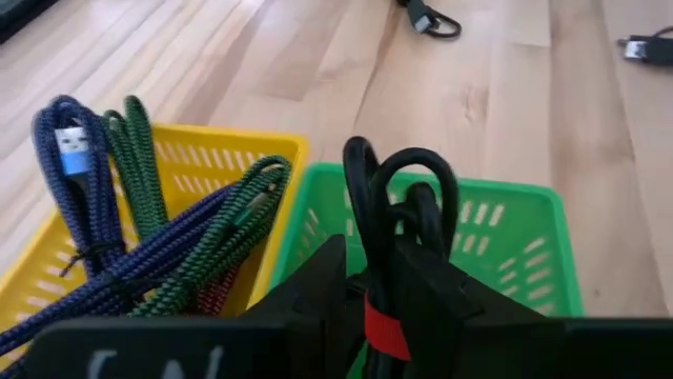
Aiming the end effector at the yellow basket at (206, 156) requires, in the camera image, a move up.
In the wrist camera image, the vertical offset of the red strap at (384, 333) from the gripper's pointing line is 1.8 centimeters down.
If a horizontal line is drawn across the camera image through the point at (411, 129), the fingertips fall below it.
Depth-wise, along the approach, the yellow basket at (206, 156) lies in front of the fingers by 8.5 centimeters.
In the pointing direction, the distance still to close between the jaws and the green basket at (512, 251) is 4.6 centimeters.
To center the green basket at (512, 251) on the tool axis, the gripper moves 7.2 centimeters right and 2.6 centimeters down.
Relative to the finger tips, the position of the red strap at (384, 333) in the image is lower.
